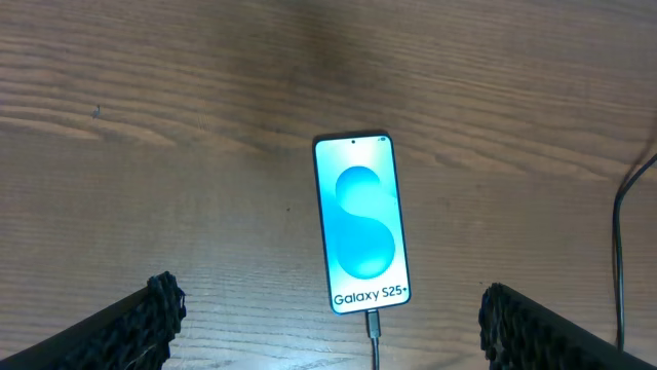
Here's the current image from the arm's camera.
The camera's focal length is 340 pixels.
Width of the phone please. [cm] ~7.3cm
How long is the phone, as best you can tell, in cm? ~16.0cm
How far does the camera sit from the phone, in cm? ~30.1cm
